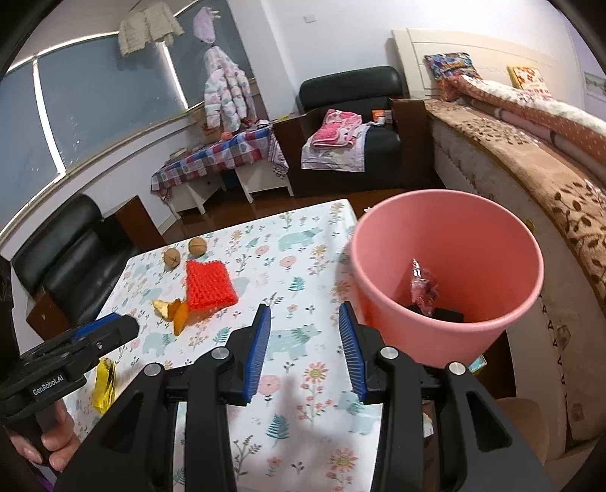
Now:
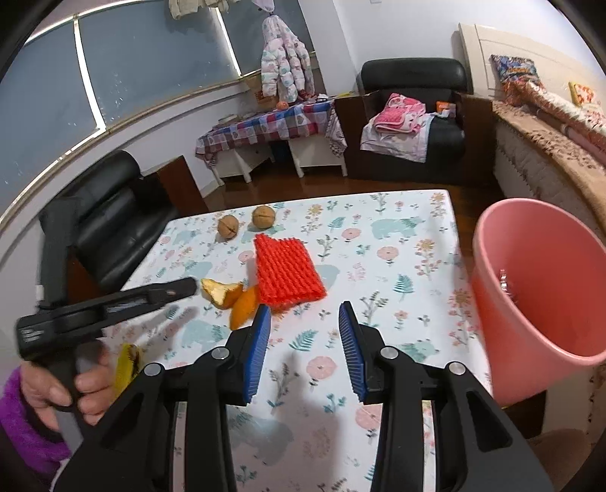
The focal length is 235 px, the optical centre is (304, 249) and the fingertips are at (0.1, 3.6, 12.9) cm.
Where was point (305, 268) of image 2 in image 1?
[221, 281]
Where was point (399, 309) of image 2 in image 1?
[291, 303]
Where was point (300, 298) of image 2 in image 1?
[218, 304]
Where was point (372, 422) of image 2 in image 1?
[268, 389]
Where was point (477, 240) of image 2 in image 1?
[354, 238]
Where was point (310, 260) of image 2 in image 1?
[227, 275]
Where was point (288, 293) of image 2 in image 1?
[207, 301]
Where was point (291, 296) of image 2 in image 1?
[210, 303]
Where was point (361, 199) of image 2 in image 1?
[272, 220]
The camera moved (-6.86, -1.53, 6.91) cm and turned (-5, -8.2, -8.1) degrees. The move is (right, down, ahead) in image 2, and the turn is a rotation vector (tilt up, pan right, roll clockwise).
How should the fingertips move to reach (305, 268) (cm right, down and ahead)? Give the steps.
Match in image 1: (221, 281)
Lens distortion: too large to triangulate
Estimated depth: about 23.1 cm
Right of the camera = (x - centre x) * depth / focal length = (305 - 304) * 23.1 / 235 = 0.1 cm
Down from the camera = (y - centre y) * depth / focal length = (268 - 249) * 23.1 / 235 = 1.9 cm
Offset = (right, down, depth) - fingertips = (0.1, 1.9, 23.1) - (0.1, 3.6, 12.9) = (0.0, -1.7, 10.2) cm
Between the fingers? no
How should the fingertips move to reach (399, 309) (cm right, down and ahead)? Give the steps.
Match in image 1: (291, 303)
Lens distortion: too large to triangulate
Estimated depth: about 19.1 cm
Right of the camera: about 8.4 cm
Down from the camera: about 5.3 cm
Offset = (right, down, depth) - fingertips = (8.4, 5.3, 19.1) - (0.1, 3.6, 12.9) = (8.3, 1.7, 6.2) cm
Between the fingers? no
